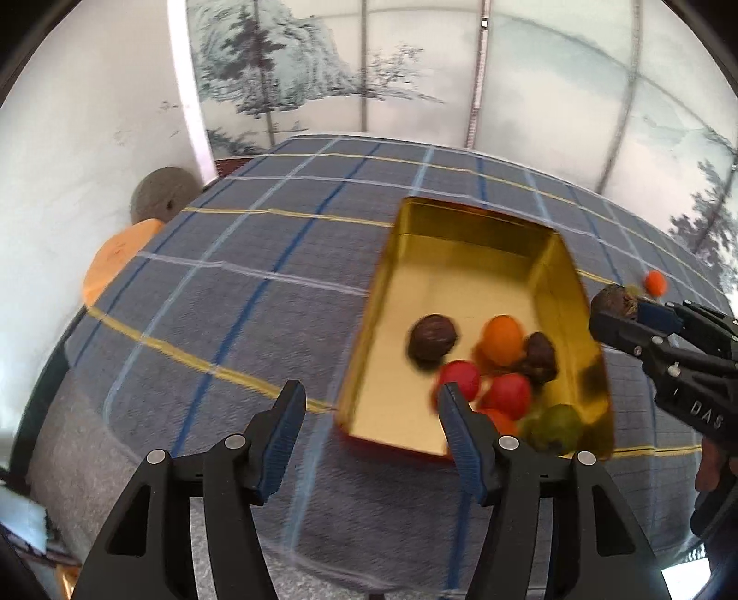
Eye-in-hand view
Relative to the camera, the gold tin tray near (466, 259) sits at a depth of 0.280 metres.
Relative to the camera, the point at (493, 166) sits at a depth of 0.465 metres.
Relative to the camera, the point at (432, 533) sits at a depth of 0.129 metres.
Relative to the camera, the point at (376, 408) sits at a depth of 0.186 metres.
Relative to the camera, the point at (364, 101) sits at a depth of 0.926 metres.
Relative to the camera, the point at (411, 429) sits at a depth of 0.177 metres.
